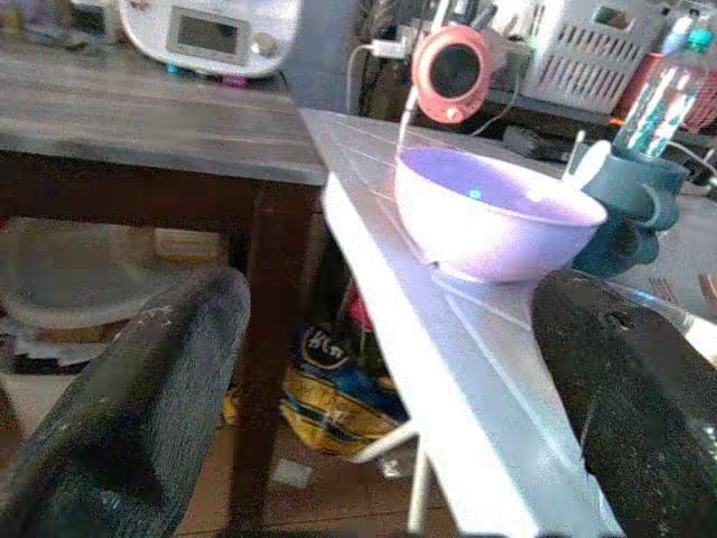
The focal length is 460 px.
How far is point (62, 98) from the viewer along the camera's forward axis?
0.479 metres

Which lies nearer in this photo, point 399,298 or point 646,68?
point 399,298

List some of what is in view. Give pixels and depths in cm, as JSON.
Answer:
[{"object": "mug", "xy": [633, 206], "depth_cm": 31.4}, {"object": "bowl", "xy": [493, 219], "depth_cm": 24.7}, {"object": "wooden bench", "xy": [133, 124], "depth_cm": 45.6}]

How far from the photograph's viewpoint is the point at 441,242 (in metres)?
0.273

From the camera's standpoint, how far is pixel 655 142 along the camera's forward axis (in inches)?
26.09

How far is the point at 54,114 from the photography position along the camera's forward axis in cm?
43.1

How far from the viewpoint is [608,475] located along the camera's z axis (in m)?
0.072

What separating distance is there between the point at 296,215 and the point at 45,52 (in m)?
0.470

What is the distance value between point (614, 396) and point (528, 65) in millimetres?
838

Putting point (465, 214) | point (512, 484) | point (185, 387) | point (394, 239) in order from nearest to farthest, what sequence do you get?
point (185, 387) → point (512, 484) → point (465, 214) → point (394, 239)

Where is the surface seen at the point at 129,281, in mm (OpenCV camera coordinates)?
(-428, 26, 838)

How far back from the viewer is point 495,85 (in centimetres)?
79.1

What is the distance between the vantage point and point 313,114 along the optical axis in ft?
2.216

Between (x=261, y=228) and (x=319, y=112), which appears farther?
(x=319, y=112)

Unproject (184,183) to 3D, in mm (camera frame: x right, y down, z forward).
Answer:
(-169, -81, 436)

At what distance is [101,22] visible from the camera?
72.4cm

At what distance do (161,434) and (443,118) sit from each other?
77.5cm

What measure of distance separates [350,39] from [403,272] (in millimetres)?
794
